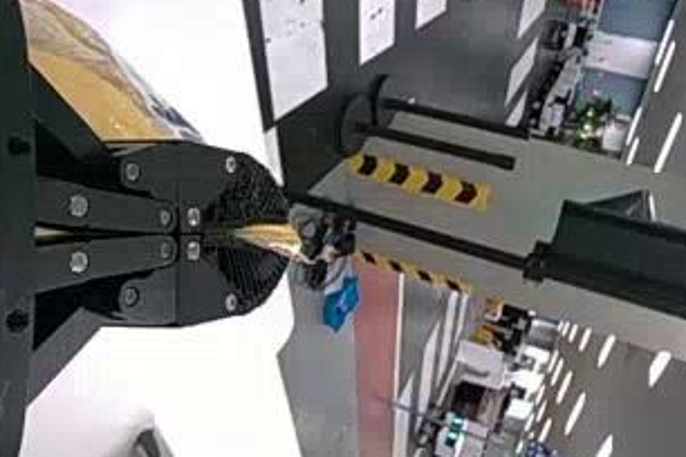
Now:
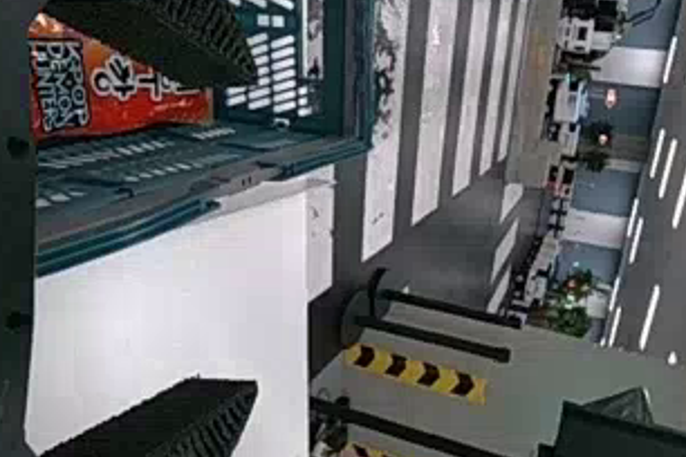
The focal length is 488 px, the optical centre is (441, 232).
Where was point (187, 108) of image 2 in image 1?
out of view
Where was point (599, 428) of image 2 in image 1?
[599, 225]
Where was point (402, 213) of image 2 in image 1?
[404, 13]
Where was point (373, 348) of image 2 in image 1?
[375, 157]
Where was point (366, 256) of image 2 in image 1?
[364, 58]
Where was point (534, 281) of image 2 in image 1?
[551, 108]
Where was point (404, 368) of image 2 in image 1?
[407, 177]
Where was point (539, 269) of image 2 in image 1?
[557, 96]
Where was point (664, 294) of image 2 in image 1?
out of view
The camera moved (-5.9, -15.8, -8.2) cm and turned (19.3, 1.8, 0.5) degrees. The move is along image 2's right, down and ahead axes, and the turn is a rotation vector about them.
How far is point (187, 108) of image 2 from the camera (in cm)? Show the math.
Same point in image 1: out of view, so can't triangulate
Depth: about 37.6 cm
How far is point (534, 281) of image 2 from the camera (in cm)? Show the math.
Same point in image 1: (551, 108)
Lens distortion: small
With the camera's turn undone = (551, 108) rotated by (-19.3, -1.8, -0.5) degrees = (532, 274)
Disparity in y = 274 - 281 = -7 px, too small to triangulate
Depth: about 1022.9 cm
